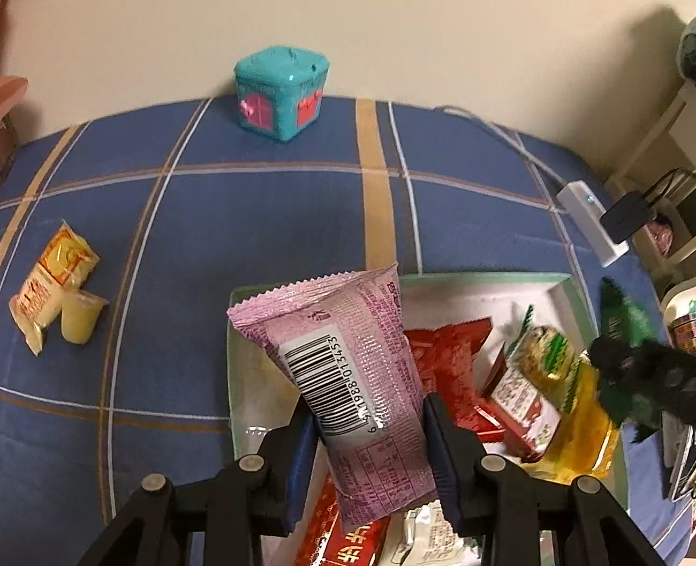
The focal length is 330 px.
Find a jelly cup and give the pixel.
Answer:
[81, 317]

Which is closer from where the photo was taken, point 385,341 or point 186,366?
point 385,341

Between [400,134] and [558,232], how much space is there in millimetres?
221

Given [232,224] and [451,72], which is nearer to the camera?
[232,224]

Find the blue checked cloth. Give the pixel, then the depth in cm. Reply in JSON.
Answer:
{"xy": [182, 249], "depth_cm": 24.6}

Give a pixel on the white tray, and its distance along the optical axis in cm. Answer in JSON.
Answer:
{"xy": [565, 292], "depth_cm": 26.4}

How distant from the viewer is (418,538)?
144 millimetres

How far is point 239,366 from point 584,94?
583 mm

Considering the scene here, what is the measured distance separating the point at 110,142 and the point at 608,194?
0.76 meters

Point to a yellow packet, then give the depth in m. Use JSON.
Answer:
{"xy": [583, 422], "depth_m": 0.178}

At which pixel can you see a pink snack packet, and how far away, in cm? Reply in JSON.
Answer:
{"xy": [350, 378], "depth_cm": 9.9}

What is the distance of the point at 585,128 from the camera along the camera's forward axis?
1.349ft

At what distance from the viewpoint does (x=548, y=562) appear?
0.456 feet

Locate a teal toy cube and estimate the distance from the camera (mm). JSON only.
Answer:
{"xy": [280, 92], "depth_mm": 270}

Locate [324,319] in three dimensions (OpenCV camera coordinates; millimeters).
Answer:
(-8, 12, 103)

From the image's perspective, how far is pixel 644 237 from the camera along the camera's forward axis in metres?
0.39

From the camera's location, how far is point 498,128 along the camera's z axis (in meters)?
0.42

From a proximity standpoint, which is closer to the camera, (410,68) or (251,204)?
(251,204)

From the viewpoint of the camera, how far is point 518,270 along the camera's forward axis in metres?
0.29

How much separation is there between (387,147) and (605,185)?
0.46 meters

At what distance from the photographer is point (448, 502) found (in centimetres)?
6.7

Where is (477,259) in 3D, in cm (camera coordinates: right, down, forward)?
(11.7, -2.3, 28.3)

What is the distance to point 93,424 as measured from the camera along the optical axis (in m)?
0.17
